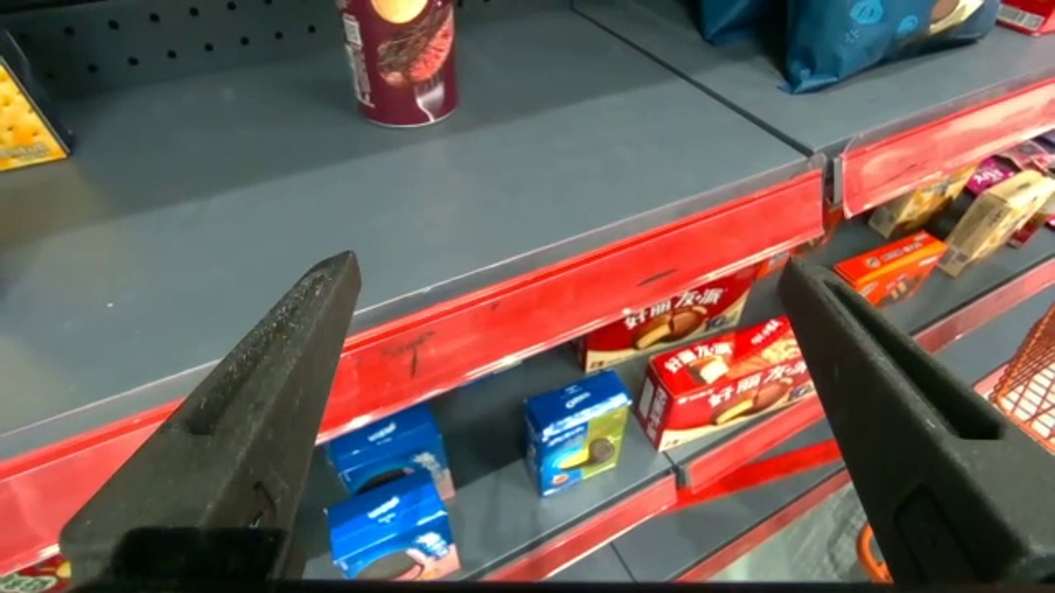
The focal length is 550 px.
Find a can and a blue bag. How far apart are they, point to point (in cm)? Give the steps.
Can: at (398, 30), depth ≈ 27.7 cm
Blue bag: at (848, 33), depth ≈ 32.9 cm
Difference across the image ≈ 26.2 cm
Depth difference = 32.9 - 27.7 = 5.2 cm
Total distance = √(difference across the image² + depth difference²) = √(26.2² + 5.2²) = 26.7 cm
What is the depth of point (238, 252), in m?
0.248
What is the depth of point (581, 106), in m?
0.342
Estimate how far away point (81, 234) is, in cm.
25.8
